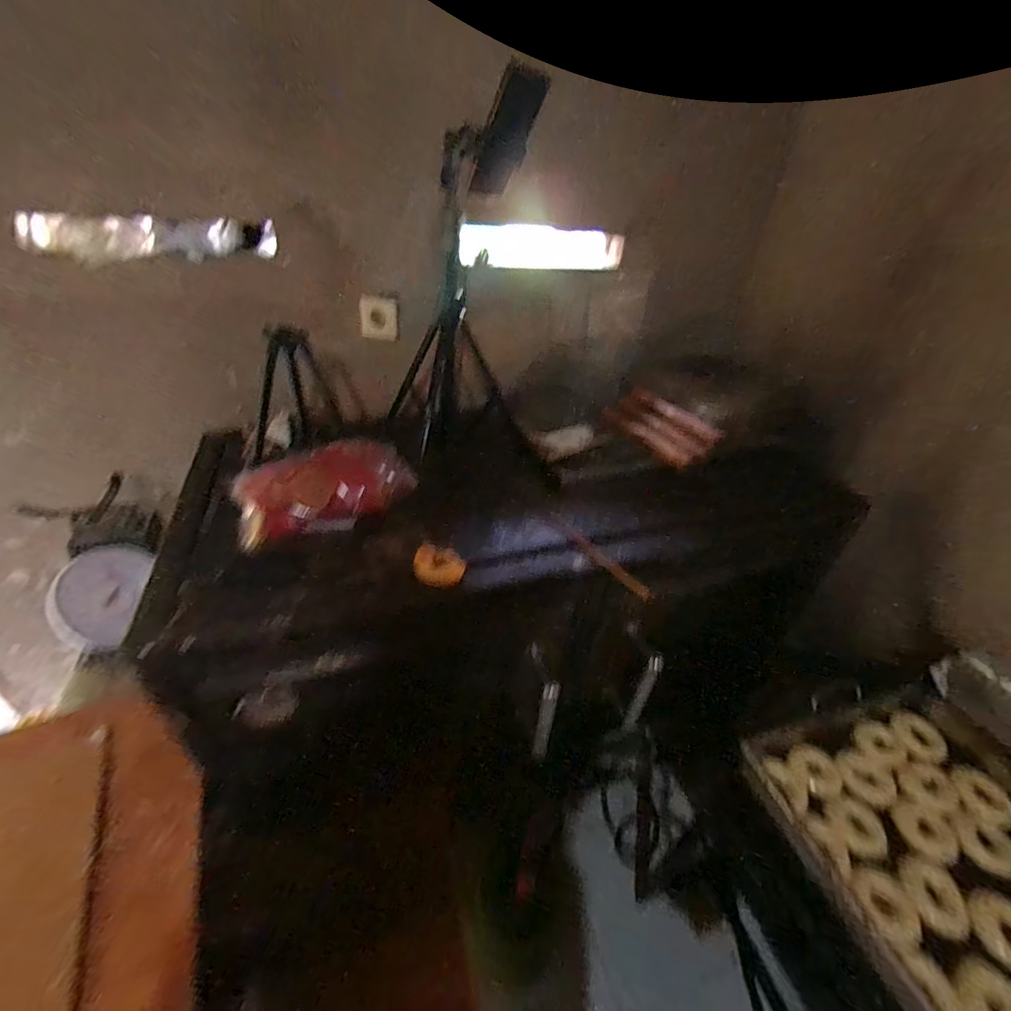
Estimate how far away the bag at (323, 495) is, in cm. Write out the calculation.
Endpoints: (238, 523), (415, 473)
Physical span ~ 29.8 cm
Apparent span = sqrt((415 - 238)**2 + (523 - 473)**2) = 184 px
Focal length ~ 460 px
Depth = focal length * physical span / apparent span = 460 * 29.8 / 184 = 74.5 cm
